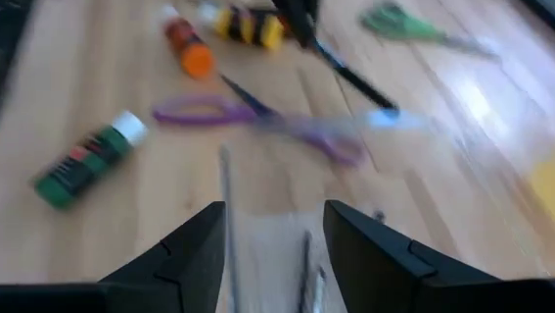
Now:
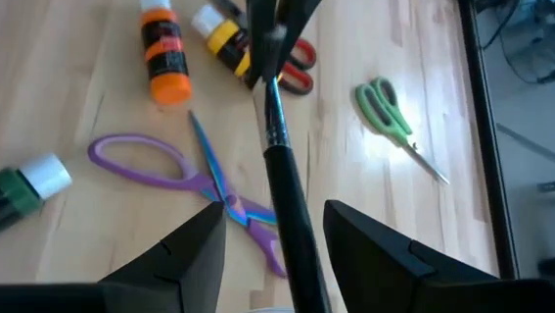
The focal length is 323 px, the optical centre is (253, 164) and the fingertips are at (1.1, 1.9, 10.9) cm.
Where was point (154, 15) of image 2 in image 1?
[170, 21]
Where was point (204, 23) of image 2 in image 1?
[206, 15]
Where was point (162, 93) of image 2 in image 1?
[191, 62]
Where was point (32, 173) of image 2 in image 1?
[120, 126]
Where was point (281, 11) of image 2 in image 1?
out of view
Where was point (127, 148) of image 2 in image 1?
[180, 107]
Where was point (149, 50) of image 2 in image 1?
[173, 41]
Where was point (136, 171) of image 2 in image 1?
[192, 118]
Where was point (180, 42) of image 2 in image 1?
[192, 28]
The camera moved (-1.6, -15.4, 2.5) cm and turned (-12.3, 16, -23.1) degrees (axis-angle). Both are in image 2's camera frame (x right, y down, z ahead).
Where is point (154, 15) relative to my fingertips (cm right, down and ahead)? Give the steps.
Match in image 1: (170, 21)
Lens distortion: small
Corrected for the turn = (170, 21) rotated by (12.3, -16, 23.1) degrees = (144, -140)
Parallax in y = -140 - 15 = -155 px
Pixels from centre = -140 - 164 = -304 px
Depth = (focal length × move down - pixels from centre × move ahead) / parallax = (323 × (-15.4) - (-304) × 2.5) / (-155) = (-4974.2 - (-760)) / (-155) = -4214.2 / (-155) = 27.2 cm
Right of the camera = (x - centre x) × depth / focal length = (154 - 253) × 27.2 / 323 = -8.3 cm
Down from the camera = (y - centre y) × depth / focal length = (15 - 164) × 27.2 / 323 = -12.5 cm
From the fingertips = (right, down, depth) - fingertips = (-8.3, -12.5, 27.2) - (1.1, 1.9, 10.9) = (-9.4, -14.4, 16.3) cm
Between the fingers? no
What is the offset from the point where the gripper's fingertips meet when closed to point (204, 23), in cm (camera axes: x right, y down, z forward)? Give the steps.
Match in image 1: (206, 15)
Lens distortion: small
Corrected for the turn = (206, 15) rotated by (12.3, -16, 23.1) degrees = (190, -120)
Parallax in y = -120 - 23 = -143 px
Pixels from centre = -120 - 164 = -284 px
Depth = (focal length × move down - pixels from centre × move ahead) / parallax = (323 × (-15.4) - (-284) × 2.5) / (-143) = (-4974.2 - (-710)) / (-143) = -4264.2 / (-143) = 29.8 cm
Right of the camera = (x - centre x) × depth / focal length = (204 - 253) × 29.8 / 323 = -4.5 cm
Down from the camera = (y - centre y) × depth / focal length = (23 - 164) × 29.8 / 323 = -13.0 cm
From the fingertips = (right, down, depth) - fingertips = (-4.5, -13.0, 29.8) - (1.1, 1.9, 10.9) = (-5.6, -14.9, 18.9) cm
Between the fingers? no
